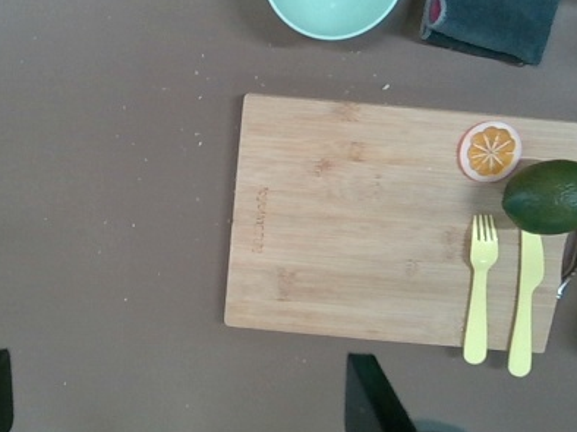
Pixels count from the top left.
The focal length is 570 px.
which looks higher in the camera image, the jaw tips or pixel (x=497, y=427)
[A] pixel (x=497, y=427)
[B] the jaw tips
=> B
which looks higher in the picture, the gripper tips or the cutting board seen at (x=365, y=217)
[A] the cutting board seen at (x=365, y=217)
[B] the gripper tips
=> A
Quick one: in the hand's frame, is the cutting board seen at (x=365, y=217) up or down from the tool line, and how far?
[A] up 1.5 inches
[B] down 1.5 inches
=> B
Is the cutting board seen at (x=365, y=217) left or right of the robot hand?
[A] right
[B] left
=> A
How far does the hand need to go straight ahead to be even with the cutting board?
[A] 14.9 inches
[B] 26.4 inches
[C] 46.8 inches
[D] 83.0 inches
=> A
